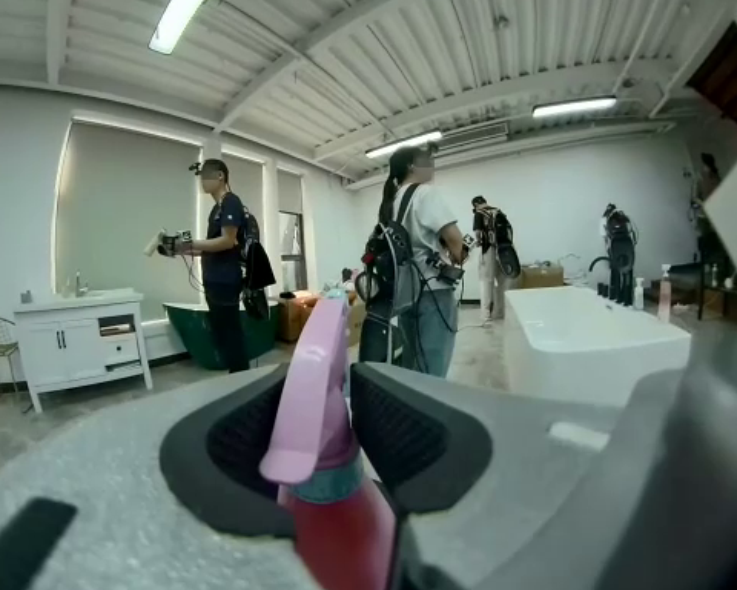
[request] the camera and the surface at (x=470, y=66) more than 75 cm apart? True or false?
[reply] true
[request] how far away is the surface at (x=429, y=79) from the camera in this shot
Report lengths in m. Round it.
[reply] 2.02 m
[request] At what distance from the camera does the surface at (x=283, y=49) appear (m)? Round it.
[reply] 1.32 m
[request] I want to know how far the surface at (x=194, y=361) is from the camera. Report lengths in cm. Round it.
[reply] 200 cm
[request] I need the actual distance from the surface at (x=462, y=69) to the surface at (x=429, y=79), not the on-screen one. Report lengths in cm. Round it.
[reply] 41 cm
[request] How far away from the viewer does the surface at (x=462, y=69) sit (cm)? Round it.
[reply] 186 cm
